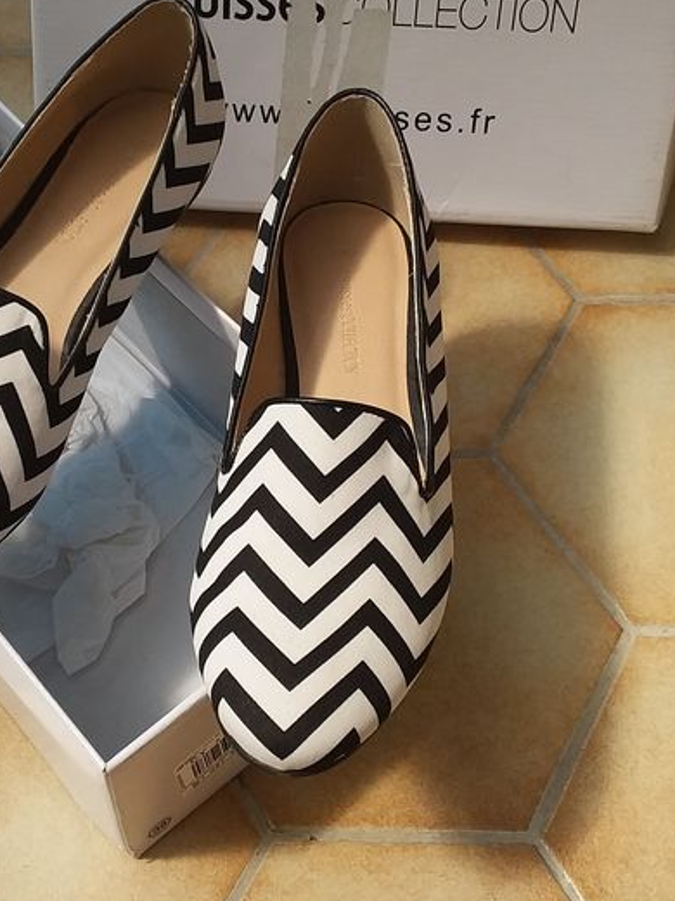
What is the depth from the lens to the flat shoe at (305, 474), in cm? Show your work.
Edges: (391, 108), (270, 772)
True span parallel to the image plane ≈ 24.8 cm
Span in the image = √((391 - 270)² + (772 - 108)²) = 675 px
Focal length ≈ 1350 px
Distance = focal length × true span / span in the image = 1350 × 24.8 / 675 = 49.6 cm
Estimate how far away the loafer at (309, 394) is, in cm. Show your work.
Edges: (382, 97), (257, 767)
True span parallel to the image plane ≈ 25.0 cm
Span in the image = √((382 - 257)² + (767 - 97)²) = 682 px
Distance = focal length × true span / span in the image = 1350 × 25.0 / 682 = 49.5 cm
